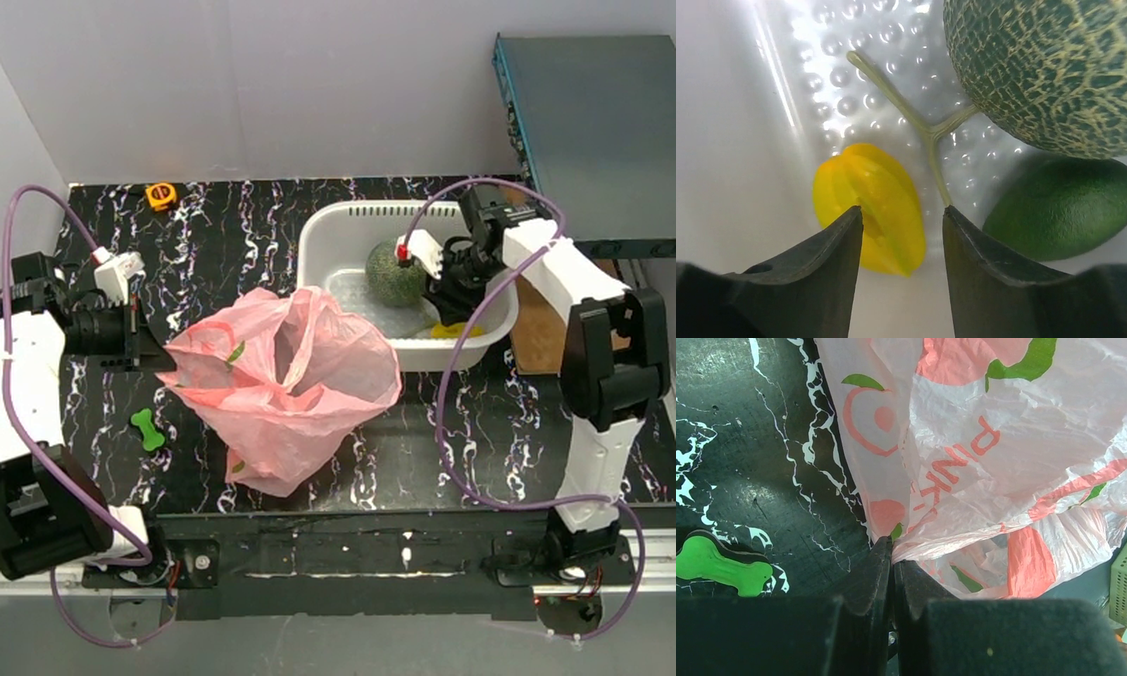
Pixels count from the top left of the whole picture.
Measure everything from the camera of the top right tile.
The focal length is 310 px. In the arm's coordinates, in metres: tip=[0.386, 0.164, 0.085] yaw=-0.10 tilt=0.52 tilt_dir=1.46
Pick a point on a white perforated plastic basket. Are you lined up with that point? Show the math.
White perforated plastic basket: at (690, 106)
Going straight down, the gripper lands at: (901, 194)
Gap right in the image ≈ -0.099 m
Gap up in the image ≈ 0.050 m
Image right, in the arm's axes = (cos(yaw), sin(yaw)) = (cos(-0.10), sin(-0.10)) = (0.995, -0.100)
Image up, in the arm's axes = (-sin(yaw), cos(yaw)) = (0.100, 0.995)
Move = gap right · image right + gap up · image up = -0.099 · (0.995, -0.100) + 0.050 · (0.100, 0.995) = (-0.094, 0.060) m
Goal = tip + move = (0.386, 0.164) + (-0.094, 0.060) = (0.292, 0.224) m
Distance to move = √((-0.094)² + 0.060²) = 0.112 m
Lined up (within 0.02 m)? 0.112 ≥ 0.02, so no
